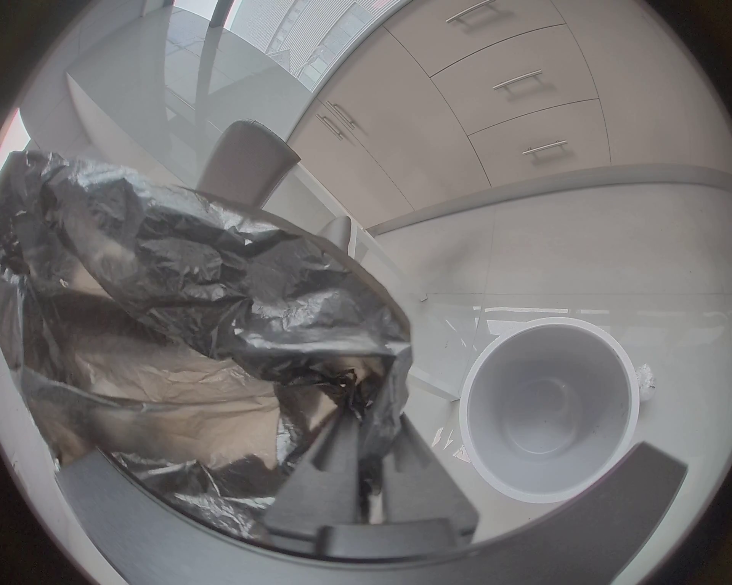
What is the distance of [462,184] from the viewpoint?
2.204 ft

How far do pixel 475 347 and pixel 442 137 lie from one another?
2.259 ft

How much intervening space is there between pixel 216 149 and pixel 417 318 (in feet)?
2.615

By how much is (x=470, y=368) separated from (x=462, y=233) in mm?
558

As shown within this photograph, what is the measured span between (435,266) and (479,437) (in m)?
0.658

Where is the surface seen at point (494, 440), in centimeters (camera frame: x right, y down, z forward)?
(21.6, 24.8, 24.8)

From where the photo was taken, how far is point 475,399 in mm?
242

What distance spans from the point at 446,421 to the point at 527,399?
0.205 meters

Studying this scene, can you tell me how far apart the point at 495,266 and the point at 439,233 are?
0.356 metres

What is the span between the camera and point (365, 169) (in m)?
0.805

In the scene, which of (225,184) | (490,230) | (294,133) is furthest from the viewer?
(294,133)

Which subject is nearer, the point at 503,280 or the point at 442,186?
the point at 503,280

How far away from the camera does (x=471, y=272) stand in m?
0.639

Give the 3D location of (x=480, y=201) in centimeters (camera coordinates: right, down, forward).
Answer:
(50.6, -40.5, 75.0)

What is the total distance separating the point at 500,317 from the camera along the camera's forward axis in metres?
0.486

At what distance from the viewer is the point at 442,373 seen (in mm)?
519

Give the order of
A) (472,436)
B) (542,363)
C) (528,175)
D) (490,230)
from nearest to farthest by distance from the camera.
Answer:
(472,436) < (542,363) < (528,175) < (490,230)

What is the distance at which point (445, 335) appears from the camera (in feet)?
1.909

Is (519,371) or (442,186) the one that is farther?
(442,186)

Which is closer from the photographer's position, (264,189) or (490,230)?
(264,189)

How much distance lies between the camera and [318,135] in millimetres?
714

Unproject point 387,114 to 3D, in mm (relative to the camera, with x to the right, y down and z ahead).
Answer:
(73, -627, 544)

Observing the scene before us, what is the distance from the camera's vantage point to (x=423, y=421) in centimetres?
46.7
